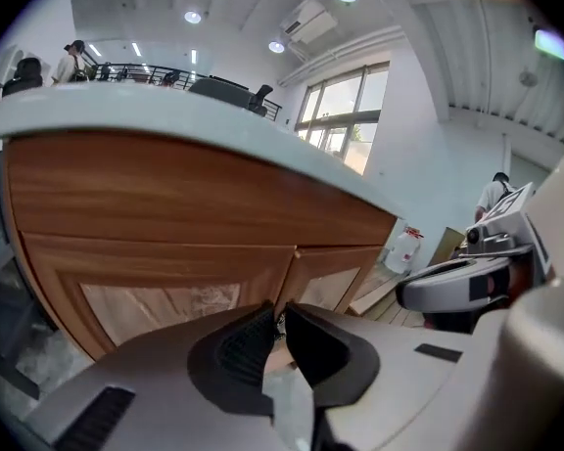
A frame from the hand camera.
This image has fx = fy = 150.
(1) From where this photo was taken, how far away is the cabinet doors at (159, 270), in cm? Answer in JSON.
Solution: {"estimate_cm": 9.4}
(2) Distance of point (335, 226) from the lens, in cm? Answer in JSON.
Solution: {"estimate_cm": 18.4}
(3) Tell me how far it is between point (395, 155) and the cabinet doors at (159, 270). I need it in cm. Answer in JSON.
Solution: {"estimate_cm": 321.2}
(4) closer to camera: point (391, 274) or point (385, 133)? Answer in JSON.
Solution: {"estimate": "point (391, 274)"}
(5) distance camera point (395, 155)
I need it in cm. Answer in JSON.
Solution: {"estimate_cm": 214.0}
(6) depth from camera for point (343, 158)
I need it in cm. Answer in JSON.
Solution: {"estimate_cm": 341.1}
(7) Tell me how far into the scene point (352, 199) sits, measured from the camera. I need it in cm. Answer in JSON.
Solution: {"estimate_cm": 17.8}
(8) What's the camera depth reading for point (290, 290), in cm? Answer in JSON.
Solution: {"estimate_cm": 19.1}
